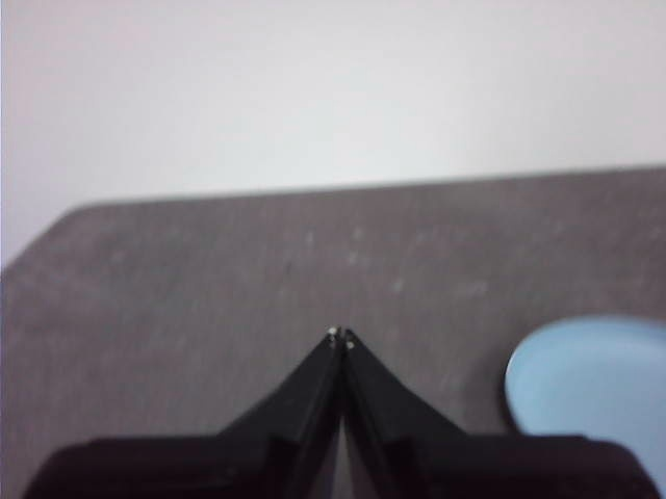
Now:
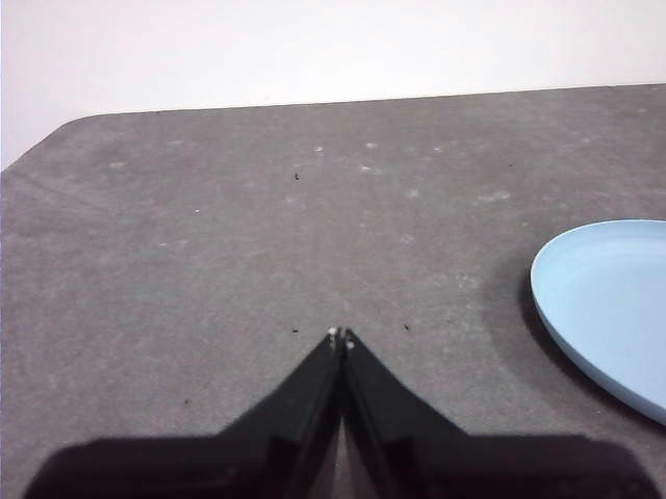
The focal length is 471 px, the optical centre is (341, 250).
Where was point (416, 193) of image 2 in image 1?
[401, 286]
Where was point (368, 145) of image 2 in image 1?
[355, 234]
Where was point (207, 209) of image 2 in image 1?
[204, 304]
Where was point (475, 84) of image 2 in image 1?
[453, 171]
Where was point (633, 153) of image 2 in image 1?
[600, 242]
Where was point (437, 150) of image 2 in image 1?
[420, 239]
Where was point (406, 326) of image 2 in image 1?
hidden
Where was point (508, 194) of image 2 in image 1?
[486, 287]
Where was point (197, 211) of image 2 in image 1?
[194, 306]
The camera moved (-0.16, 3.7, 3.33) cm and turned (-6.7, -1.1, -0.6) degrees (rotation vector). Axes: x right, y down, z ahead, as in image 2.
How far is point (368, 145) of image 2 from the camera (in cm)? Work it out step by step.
In image 1: (355, 234)
Lens distortion: small
With the camera's turn undone = (355, 234) rotated by (6.7, 1.1, 0.6) degrees = (365, 179)
Parallax in y = 179 − 145 = 34 px
Pixels from centre = 179 − 250 = -71 px
Depth = (focal length × move down − pixels from centre × move ahead) ÷ parallax = (471 × 3.7 − (-71) × 3.33) ÷ 34 = (1742.7 − (-236.43)) ÷ 34 = 1979.13 ÷ 34 = 58.2 cm
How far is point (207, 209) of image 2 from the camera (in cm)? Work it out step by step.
In image 1: (204, 304)
Lens distortion: small
With the camera's turn undone = (204, 304) rotated by (6.7, 1.1, 0.6) degrees = (214, 247)
Parallax in y = 247 − 209 = 38 px
Pixels from centre = 247 − 250 = -3 px
Depth = (focal length × move down − pixels from centre × move ahead) ÷ parallax = (471 × 3.7 − (-3) × 3.33) ÷ 38 = (1742.7 − (-9.99)) ÷ 38 = 1752.69 ÷ 38 = 46.1 cm
